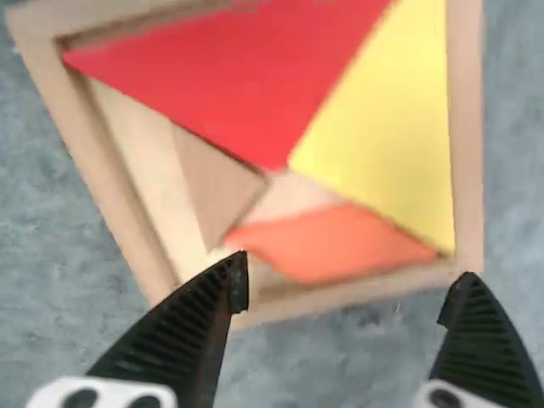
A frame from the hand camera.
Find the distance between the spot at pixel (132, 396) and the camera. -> 7.1 centimeters
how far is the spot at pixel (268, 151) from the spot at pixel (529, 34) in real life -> 8.6 centimeters
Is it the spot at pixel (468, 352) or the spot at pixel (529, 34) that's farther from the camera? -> the spot at pixel (529, 34)
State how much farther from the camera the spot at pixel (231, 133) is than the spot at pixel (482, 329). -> 2.3 centimeters
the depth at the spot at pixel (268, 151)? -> 11.9 centimeters
